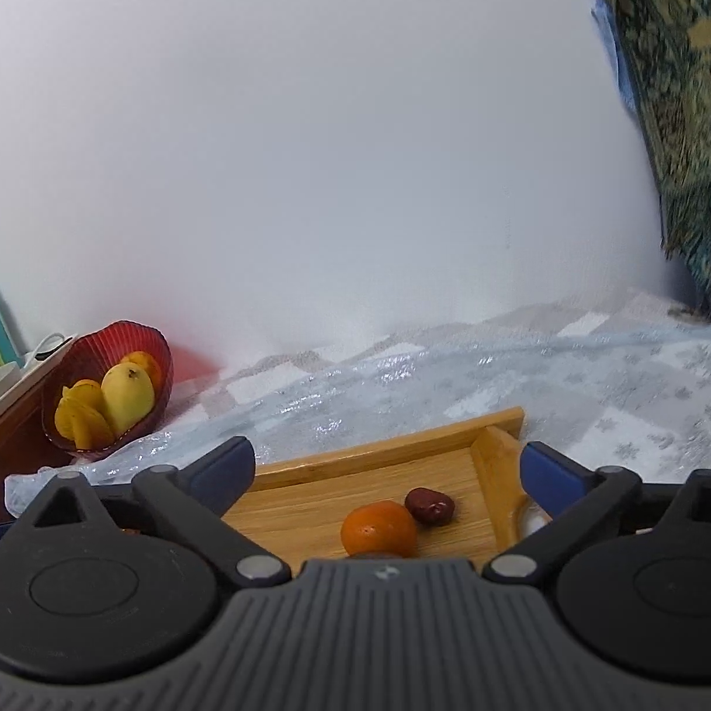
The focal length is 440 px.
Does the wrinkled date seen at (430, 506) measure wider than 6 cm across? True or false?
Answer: false
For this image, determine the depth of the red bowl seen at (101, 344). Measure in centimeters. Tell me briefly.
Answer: Depth: 56.5 cm.
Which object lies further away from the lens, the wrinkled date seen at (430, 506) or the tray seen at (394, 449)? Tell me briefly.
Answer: I'd go with the tray.
